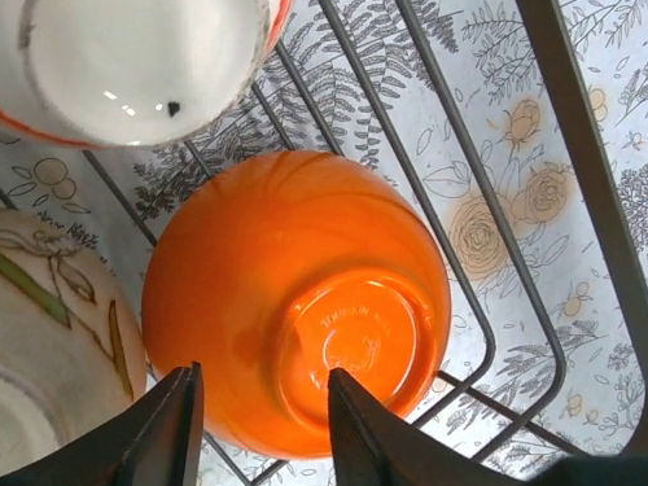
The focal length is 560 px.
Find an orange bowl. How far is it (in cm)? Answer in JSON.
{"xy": [300, 289], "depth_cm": 16.3}
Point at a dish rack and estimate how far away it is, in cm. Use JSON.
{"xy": [539, 27], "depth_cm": 12.6}
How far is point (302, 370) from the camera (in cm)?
16.6
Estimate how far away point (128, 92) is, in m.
0.112
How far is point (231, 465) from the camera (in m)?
0.254
